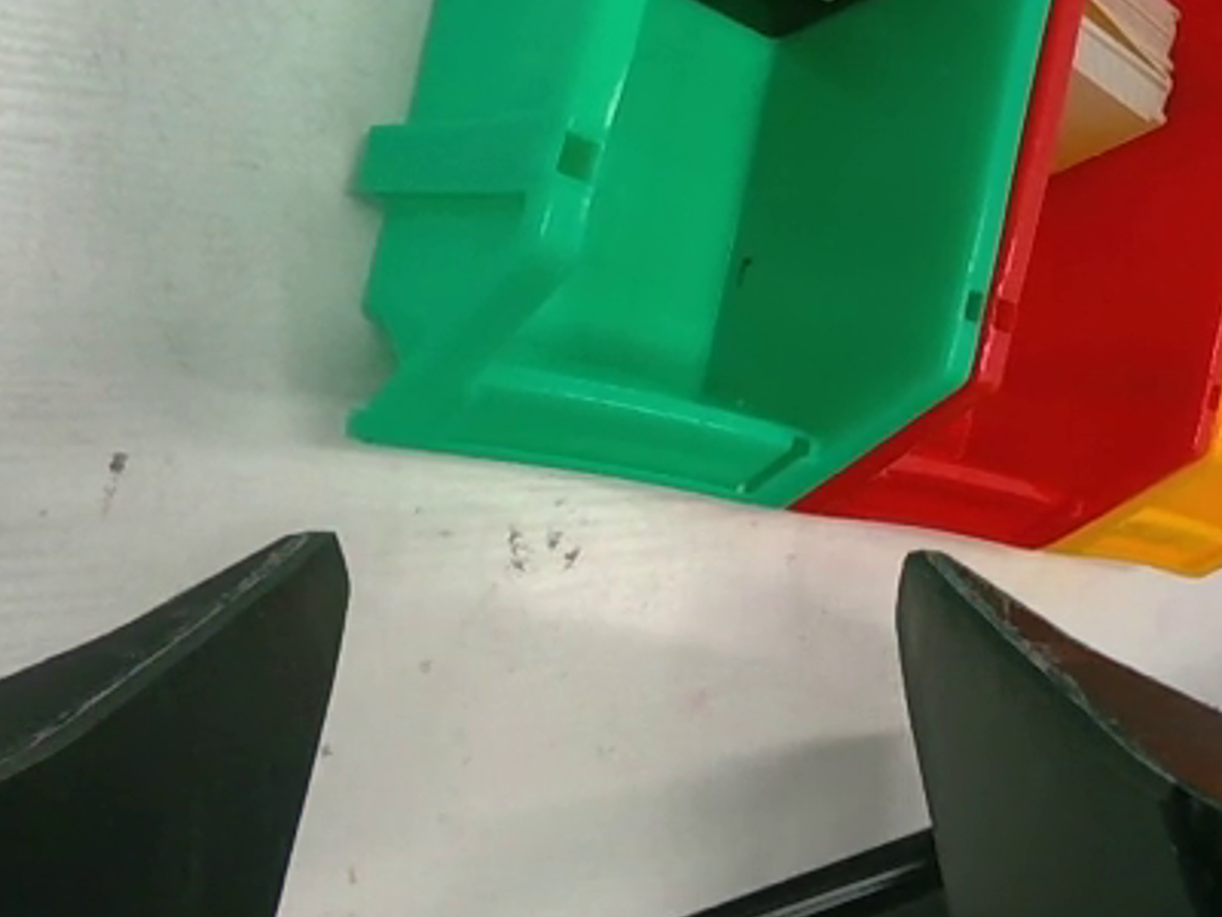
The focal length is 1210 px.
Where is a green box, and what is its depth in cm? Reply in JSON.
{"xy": [685, 249], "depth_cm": 31.3}
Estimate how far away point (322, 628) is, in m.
0.142
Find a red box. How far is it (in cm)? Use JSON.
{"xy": [1095, 395], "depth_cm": 37.2}
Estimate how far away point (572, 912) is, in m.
0.326
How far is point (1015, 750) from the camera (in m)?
0.101
